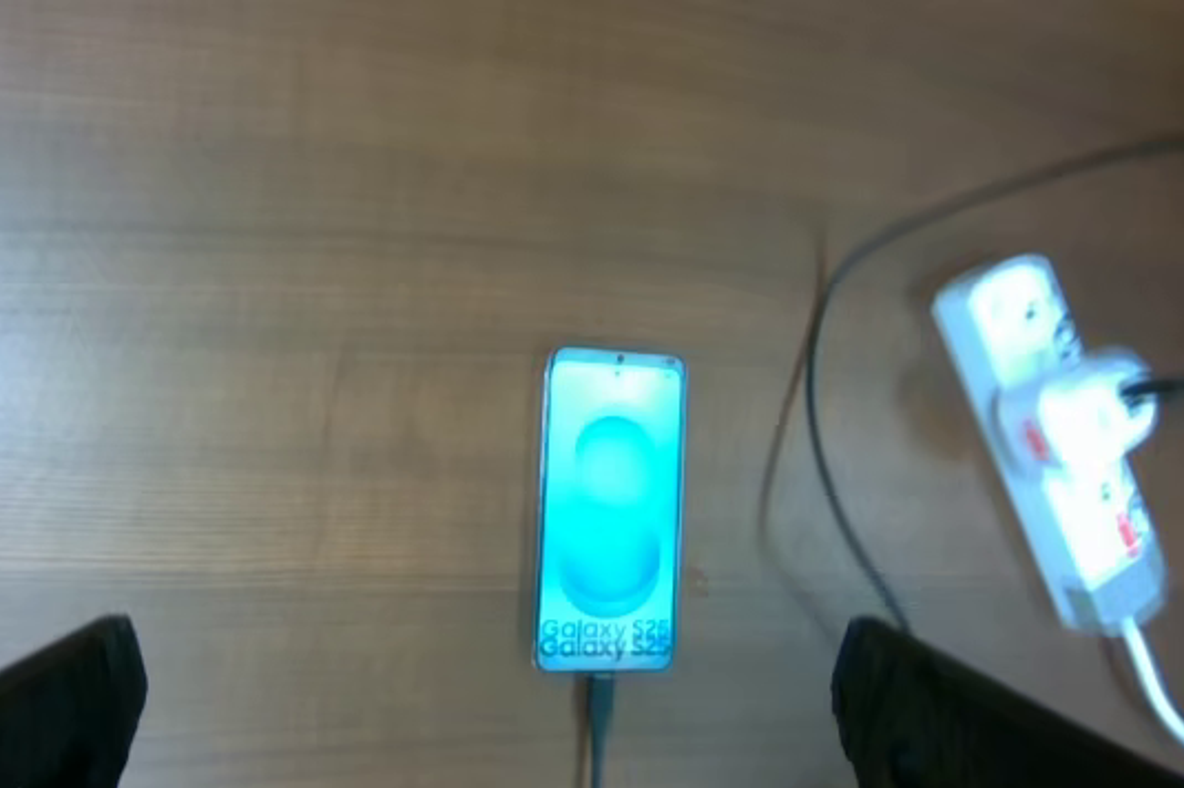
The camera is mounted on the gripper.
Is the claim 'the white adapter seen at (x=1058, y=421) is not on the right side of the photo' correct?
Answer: No
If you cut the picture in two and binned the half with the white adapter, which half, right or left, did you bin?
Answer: Right
